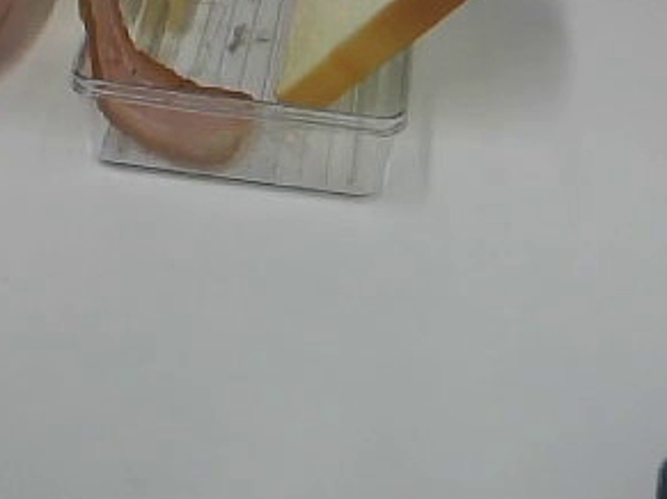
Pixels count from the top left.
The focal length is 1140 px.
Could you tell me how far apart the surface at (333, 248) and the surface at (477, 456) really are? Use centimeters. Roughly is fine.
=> 10 cm.
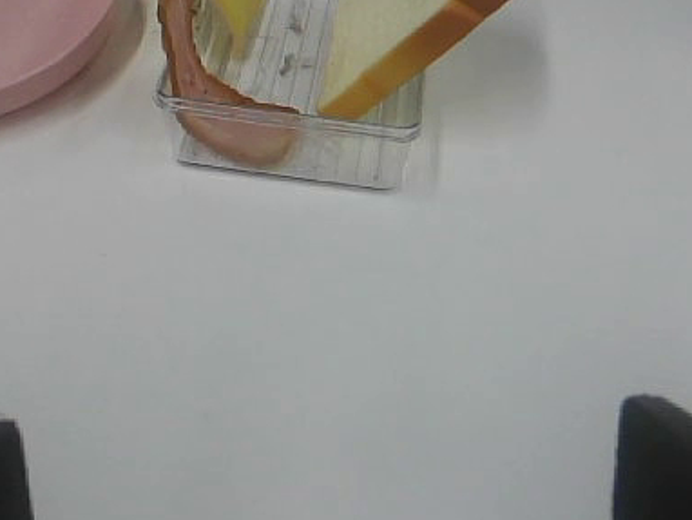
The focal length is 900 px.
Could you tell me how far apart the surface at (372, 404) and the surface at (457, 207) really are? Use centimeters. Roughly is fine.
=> 13 cm.
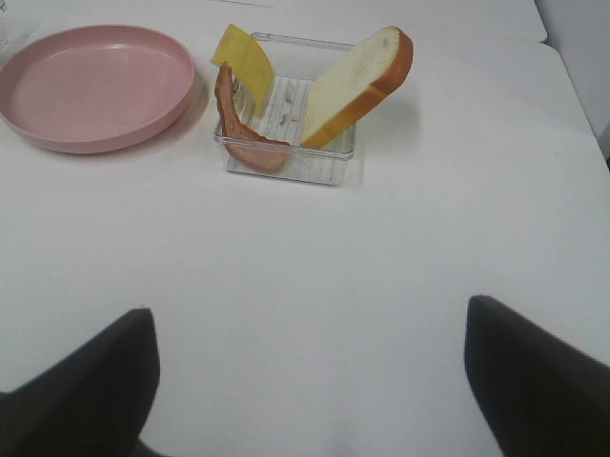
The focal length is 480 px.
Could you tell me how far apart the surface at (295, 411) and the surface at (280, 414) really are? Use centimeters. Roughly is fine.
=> 1 cm.
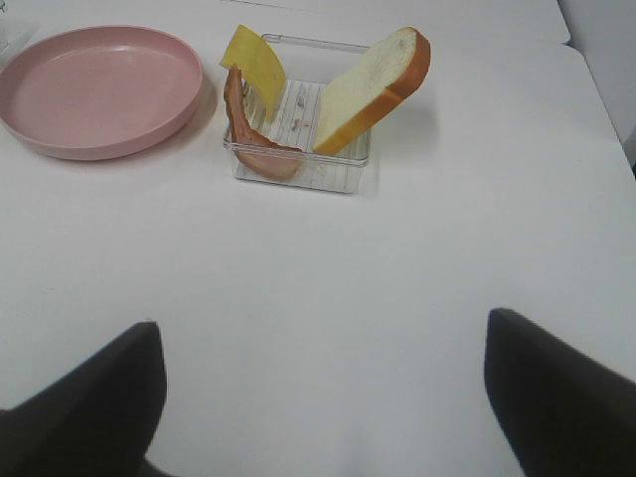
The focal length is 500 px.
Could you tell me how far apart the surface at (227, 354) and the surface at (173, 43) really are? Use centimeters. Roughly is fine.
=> 37 cm.
